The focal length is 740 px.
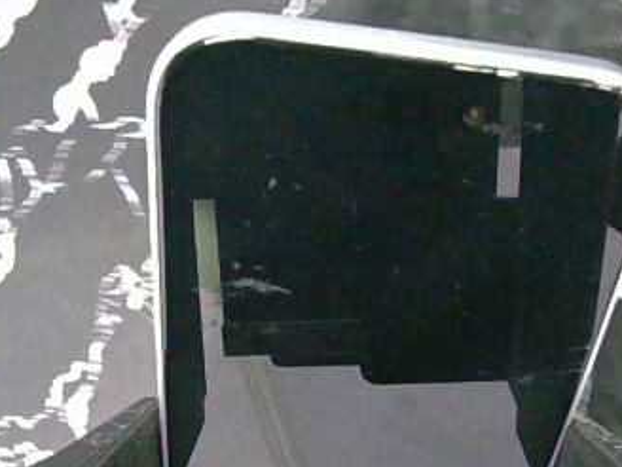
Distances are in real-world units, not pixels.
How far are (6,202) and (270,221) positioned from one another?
16.7cm

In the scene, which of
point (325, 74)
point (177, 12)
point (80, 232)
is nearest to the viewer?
point (325, 74)

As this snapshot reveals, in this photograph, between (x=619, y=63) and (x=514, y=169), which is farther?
(x=619, y=63)

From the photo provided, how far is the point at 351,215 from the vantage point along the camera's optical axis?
0.11m

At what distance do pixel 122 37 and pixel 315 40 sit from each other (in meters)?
0.14

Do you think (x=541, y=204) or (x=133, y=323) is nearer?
(x=541, y=204)

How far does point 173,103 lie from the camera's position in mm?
104

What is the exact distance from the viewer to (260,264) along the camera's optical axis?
0.11 meters

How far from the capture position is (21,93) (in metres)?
0.24

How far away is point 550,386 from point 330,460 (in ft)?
0.14

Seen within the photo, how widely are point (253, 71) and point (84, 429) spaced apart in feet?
0.61

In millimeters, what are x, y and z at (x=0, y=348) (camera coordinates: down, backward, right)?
(40, -259, -106)

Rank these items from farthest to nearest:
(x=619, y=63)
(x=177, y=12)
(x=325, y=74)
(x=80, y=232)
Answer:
(x=80, y=232), (x=177, y=12), (x=619, y=63), (x=325, y=74)

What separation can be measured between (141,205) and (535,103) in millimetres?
151

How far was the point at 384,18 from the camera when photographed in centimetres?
19.1

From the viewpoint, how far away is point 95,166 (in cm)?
23.3

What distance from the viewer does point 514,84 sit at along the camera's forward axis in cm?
10.0

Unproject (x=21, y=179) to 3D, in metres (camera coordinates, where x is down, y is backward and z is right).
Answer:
(-0.016, -0.246, -0.091)

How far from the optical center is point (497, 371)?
124mm

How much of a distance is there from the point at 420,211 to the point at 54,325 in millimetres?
174

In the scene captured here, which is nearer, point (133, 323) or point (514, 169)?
point (514, 169)

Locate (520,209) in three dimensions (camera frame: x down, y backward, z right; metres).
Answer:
(-0.003, -0.109, 0.031)

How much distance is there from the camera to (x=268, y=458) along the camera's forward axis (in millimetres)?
135
